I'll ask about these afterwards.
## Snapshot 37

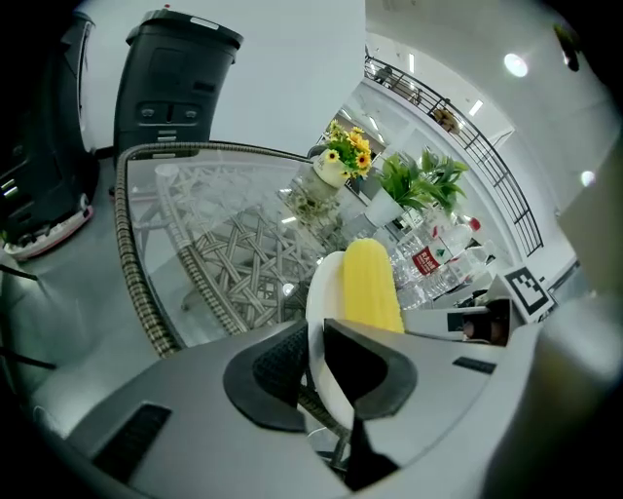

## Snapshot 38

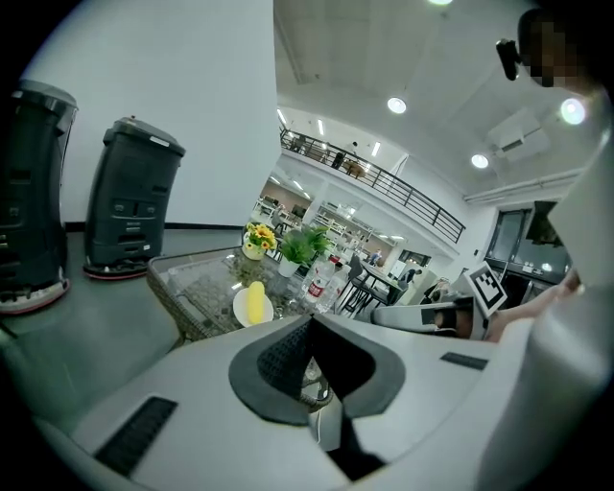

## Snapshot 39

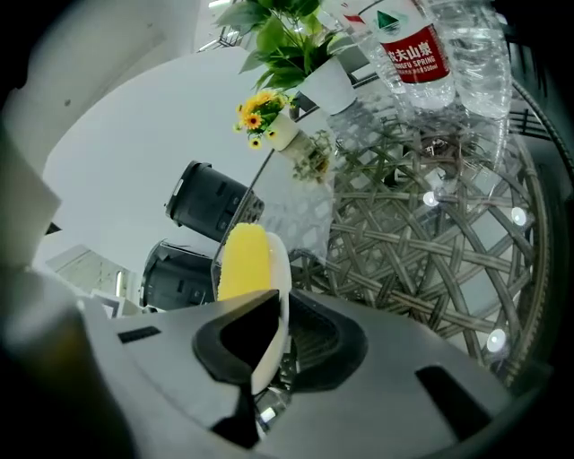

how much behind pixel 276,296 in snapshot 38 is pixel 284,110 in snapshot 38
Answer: approximately 157.1 inches
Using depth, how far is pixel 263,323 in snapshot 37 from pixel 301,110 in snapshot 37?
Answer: approximately 107.3 inches
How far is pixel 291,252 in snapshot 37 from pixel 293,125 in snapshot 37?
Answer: approximately 103.8 inches
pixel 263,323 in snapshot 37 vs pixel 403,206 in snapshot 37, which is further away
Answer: pixel 403,206 in snapshot 37
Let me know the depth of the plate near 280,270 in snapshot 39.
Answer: approximately 4.7 inches
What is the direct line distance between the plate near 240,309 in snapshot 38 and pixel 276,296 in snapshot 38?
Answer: approximately 8.1 inches
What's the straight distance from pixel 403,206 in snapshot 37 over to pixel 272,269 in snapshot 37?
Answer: approximately 15.8 inches
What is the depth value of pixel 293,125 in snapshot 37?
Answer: approximately 76.1 inches
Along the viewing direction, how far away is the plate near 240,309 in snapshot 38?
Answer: approximately 14.3 inches
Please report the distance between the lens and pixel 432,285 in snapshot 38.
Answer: approximately 166.3 inches
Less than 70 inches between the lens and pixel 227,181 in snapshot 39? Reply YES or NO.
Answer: YES
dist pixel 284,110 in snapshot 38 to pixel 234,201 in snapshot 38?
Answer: approximately 193.6 inches
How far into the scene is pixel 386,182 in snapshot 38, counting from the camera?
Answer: approximately 175.3 inches
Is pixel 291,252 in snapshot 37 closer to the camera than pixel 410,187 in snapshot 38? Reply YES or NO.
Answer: YES
